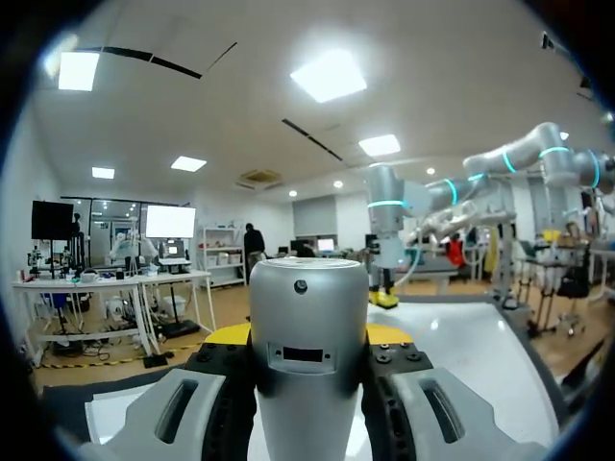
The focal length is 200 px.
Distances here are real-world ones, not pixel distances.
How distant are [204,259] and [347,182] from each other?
3.935 m

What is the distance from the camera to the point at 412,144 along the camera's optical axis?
2.937 metres

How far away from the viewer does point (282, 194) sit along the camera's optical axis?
18.477ft

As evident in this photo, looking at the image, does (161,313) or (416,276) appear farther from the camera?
(161,313)

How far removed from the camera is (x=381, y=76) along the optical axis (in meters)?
1.525

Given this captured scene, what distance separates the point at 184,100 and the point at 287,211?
16.888ft

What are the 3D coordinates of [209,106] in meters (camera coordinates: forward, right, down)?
(1.828, -1.216, -1.566)

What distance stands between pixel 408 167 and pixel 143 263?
514.6 cm

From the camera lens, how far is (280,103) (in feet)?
6.591

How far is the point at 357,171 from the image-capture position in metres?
4.264

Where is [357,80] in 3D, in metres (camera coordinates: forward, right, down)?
(1.531, 0.451, -1.554)

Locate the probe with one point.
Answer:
(307,356)

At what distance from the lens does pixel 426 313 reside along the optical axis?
1.778ft

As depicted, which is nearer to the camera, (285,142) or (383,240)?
(383,240)

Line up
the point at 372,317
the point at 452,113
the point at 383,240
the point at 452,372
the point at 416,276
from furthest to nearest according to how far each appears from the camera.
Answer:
1. the point at 452,113
2. the point at 416,276
3. the point at 372,317
4. the point at 383,240
5. the point at 452,372

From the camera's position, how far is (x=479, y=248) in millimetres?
3610

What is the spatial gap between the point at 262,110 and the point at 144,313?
2.794 meters

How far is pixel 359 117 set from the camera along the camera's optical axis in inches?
92.17
